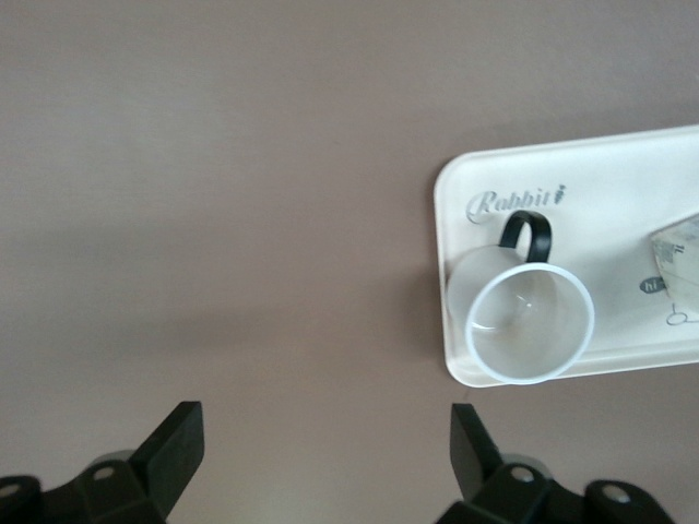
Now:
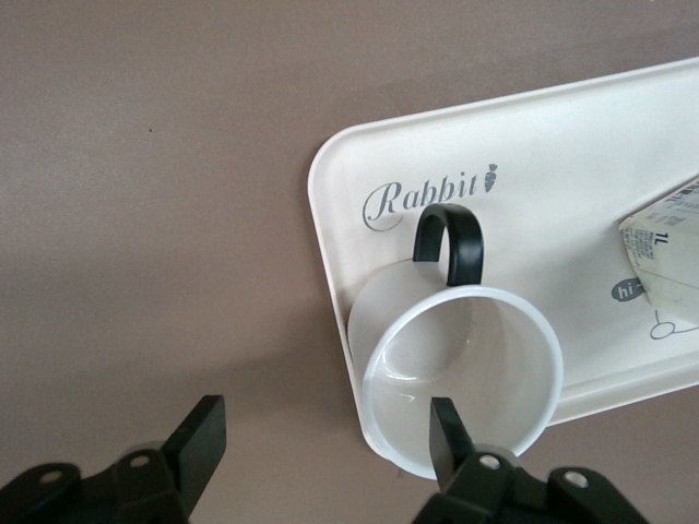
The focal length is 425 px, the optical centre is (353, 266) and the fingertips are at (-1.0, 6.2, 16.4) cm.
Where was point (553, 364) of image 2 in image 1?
[587, 322]
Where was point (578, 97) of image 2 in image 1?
[632, 144]
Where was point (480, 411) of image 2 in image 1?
[531, 351]
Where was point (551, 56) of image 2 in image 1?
[615, 113]
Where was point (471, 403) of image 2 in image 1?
[526, 347]
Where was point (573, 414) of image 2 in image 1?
[599, 370]
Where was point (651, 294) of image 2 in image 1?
[670, 289]
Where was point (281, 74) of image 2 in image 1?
[425, 114]
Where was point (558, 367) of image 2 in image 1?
[590, 324]
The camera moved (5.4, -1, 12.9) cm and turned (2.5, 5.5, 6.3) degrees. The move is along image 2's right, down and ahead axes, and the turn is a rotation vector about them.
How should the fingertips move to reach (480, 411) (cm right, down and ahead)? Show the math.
Match in image 1: (531, 351)
Lens distortion: small
With the camera's turn undone = (531, 351) rotated by (-2.5, -5.5, -6.3) degrees = (495, 350)
Parallax in y = 350 - 411 = -61 px
Pixels from centre = 350 - 266 = 84 px
Depth = (focal length · move down - pixels from centre · move ahead) / parallax = (425 · (-1) - 84 · 12.9) / (-61) = (-425 - 1083.6) / (-61) = -1508.6 / (-61) = 24.7 cm
Right of the camera = (x - centre x) · depth / focal length = (480 - 353) · 24.7 / 425 = 7.4 cm
Down from the camera = (y - centre y) · depth / focal length = (411 - 266) · 24.7 / 425 = 8.4 cm
From the fingertips = (right, down, depth) - fingertips = (7.4, 8.4, 24.7) - (-1.0, 6.2, 16.4) = (8.4, 2.2, 8.3) cm
Between the fingers? no
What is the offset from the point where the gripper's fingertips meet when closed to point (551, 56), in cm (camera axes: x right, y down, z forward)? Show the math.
Match in image 1: (615, 113)
Lens distortion: small
With the camera's turn undone = (615, 113) rotated by (-2.5, -5.5, -6.3) degrees = (543, 117)
Parallax in y = 117 - 56 = 61 px
Pixels from centre = 117 - 266 = -149 px
Depth = (focal length · move down - pixels from centre · move ahead) / parallax = (425 · (-1) - (-149) · 12.9) / 61 = (-425 - (-1922.1)) / 61 = 1497.1 / 61 = 24.5 cm
Right of the camera ≈ 11.6 cm
Down from the camera ≈ -12.2 cm
From the fingertips = (right, down, depth) - fingertips = (11.6, -12.2, 24.5) - (-1.0, 6.2, 16.4) = (12.6, -18.4, 8.1) cm
Between the fingers? no
